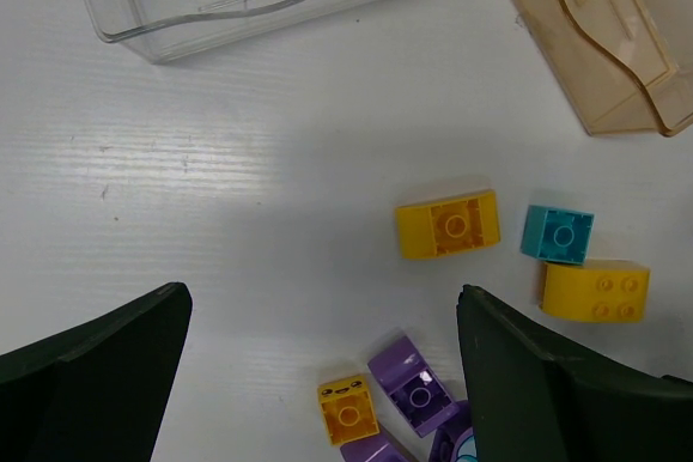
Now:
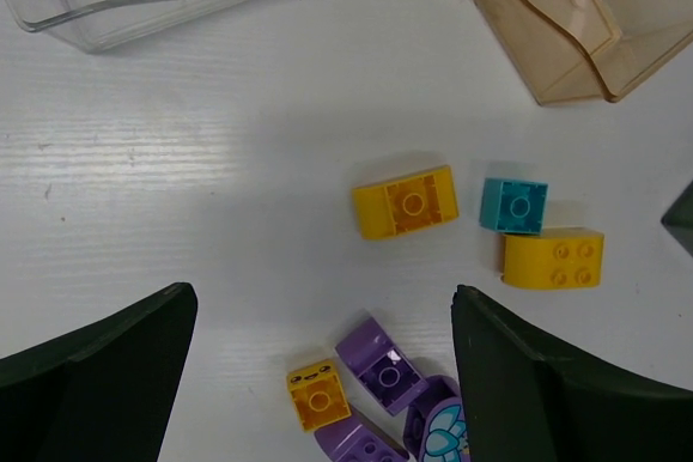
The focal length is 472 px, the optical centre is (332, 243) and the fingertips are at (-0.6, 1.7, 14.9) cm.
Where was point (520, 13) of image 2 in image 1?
[574, 43]
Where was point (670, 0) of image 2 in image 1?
out of view
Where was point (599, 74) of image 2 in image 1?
[654, 107]
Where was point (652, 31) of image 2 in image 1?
out of view
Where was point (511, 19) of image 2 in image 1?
[565, 49]
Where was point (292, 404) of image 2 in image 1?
[321, 416]
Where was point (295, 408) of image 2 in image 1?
[323, 421]
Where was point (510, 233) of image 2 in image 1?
[552, 262]
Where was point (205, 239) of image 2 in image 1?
[248, 248]
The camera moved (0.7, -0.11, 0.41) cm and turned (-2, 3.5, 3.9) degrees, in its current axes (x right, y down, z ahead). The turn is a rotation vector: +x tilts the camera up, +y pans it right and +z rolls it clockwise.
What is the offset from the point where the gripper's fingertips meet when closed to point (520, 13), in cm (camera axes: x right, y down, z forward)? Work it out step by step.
Same point in image 1: (574, 43)
Lens distortion: small
With the camera's turn undone = (574, 43) rotated by (2, -3.5, -3.9) degrees = (528, 14)
Parallax in x = 528 - 520 = 8 px, too small to triangulate
Estimated depth ≈ 25.2 cm
Right of the camera = (x - centre x) * depth / focal length = (520 - 332) * 25.2 / 472 = 10.0 cm
Down from the camera = (y - centre y) * depth / focal length = (13 - 243) * 25.2 / 472 = -12.3 cm
From the fingertips = (right, down, depth) - fingertips = (10.0, -12.3, 25.2) - (-0.6, 1.7, 14.9) = (10.6, -14.0, 10.3) cm
Between the fingers? no
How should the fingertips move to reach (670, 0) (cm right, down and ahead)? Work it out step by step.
Same point in image 1: out of view, so can't triangulate
Estimated depth ≈ 25.5 cm
Right of the camera ≈ 18.5 cm
Down from the camera ≈ -13.3 cm
From the fingertips = (right, down, depth) - fingertips = (18.5, -13.3, 25.5) - (-0.6, 1.7, 14.9) = (19.1, -15.0, 10.6) cm
Between the fingers? no
